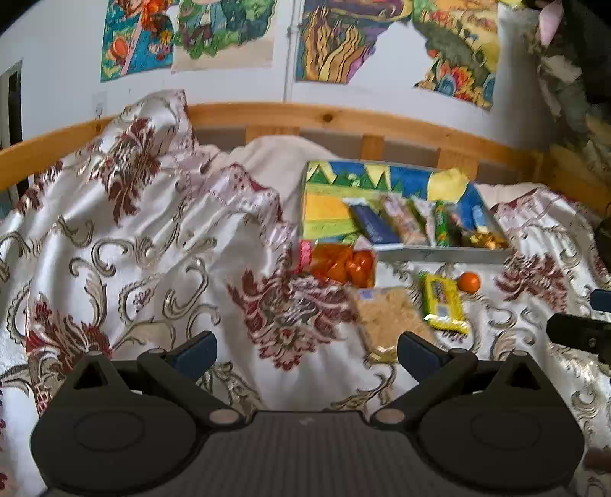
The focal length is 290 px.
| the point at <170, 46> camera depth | 0.472 meters |
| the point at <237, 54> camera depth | 0.504 meters |
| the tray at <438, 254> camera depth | 0.383 meters |
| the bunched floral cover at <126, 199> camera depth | 0.308 meters |
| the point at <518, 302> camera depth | 0.298 meters |
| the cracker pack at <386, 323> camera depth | 0.282 meters |
